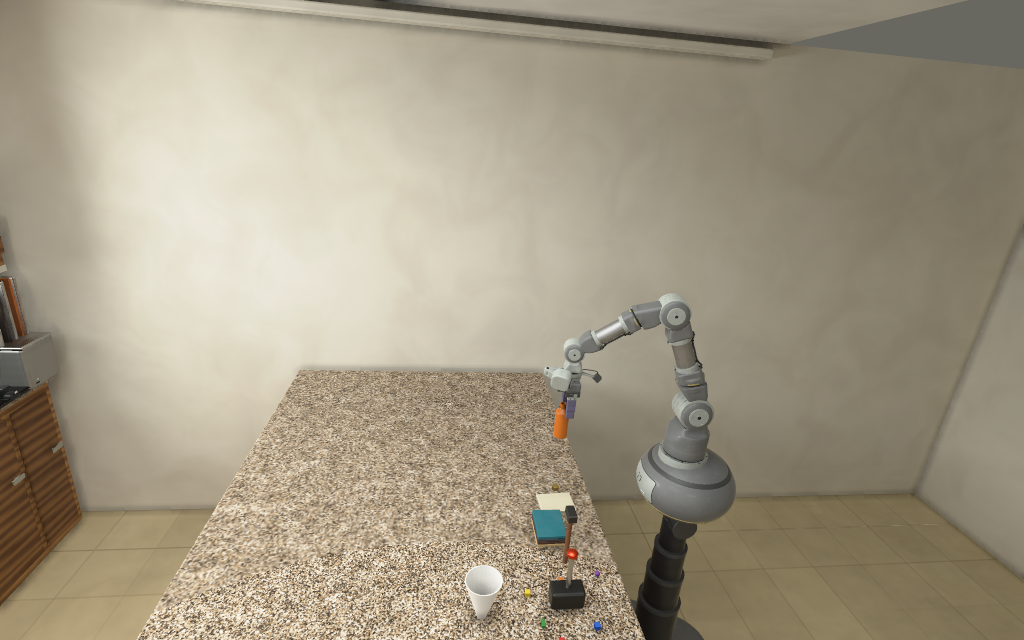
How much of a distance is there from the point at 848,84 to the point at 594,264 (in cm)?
155.5

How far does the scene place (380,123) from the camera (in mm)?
2438

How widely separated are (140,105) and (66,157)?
422 millimetres

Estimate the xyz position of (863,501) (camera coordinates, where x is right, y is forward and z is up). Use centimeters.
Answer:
(240.8, 355.2, -124.3)

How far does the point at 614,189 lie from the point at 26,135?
2703 millimetres

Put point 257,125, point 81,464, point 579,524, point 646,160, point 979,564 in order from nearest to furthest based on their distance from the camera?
point 579,524
point 257,125
point 646,160
point 81,464
point 979,564

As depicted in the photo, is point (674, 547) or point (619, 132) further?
point (619, 132)

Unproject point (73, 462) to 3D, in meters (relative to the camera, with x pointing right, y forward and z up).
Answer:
(-2.410, 2.849, -0.783)

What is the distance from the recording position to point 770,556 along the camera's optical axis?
3.009m

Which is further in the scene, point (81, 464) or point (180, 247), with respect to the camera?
point (81, 464)

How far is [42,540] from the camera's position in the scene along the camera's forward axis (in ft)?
8.588

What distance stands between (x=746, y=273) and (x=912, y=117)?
1139 millimetres

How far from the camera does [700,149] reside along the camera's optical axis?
265.7 cm

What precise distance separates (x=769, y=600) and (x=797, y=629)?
176mm

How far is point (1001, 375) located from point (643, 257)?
2.355 metres

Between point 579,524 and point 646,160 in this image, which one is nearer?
point 579,524

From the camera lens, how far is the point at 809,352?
3164 millimetres

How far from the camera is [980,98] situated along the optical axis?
273.6 cm

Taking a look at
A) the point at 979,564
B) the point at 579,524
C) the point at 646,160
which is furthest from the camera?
the point at 979,564

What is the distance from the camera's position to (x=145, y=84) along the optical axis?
227.3 centimetres

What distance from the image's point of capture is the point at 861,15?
1920 millimetres

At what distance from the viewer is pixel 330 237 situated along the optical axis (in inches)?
102.08

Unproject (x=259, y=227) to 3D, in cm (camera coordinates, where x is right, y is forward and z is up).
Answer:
(-123.5, 253.7, 45.2)
